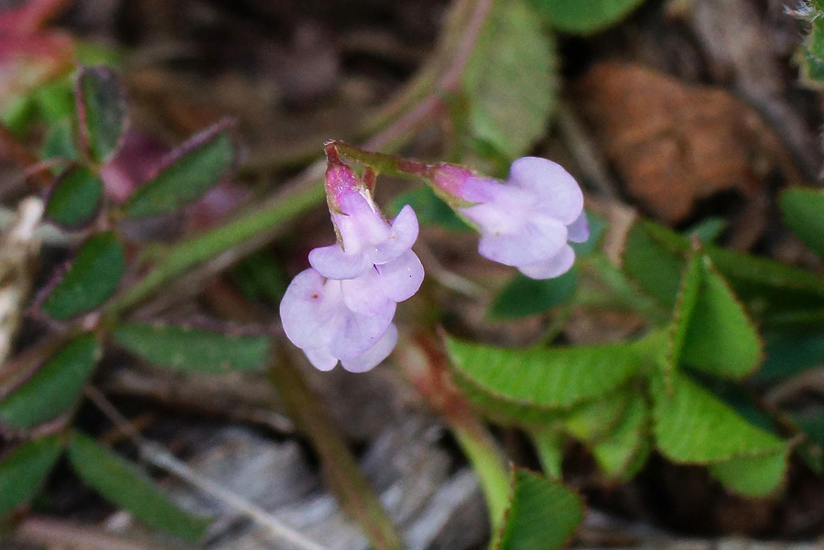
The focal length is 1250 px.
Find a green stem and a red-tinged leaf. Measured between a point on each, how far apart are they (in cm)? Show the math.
Green stem: pixel (219, 243), depth ≈ 7.1 cm
Red-tinged leaf: pixel (186, 173), depth ≈ 6.7 cm
Gap in the image plane ≈ 0.4 cm
Depth gap = 7.1 − 6.7 = 0.4 cm
Total distance = √(gap in the image plane² + depth gap²) = √(0.4² + 0.4²) = 0.6 cm
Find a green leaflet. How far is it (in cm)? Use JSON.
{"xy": [540, 377], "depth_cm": 5.9}
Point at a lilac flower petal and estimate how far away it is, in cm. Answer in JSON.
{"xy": [525, 243], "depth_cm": 5.1}
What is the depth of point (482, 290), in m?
0.075
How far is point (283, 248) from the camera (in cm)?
7.9
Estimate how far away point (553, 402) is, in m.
0.059
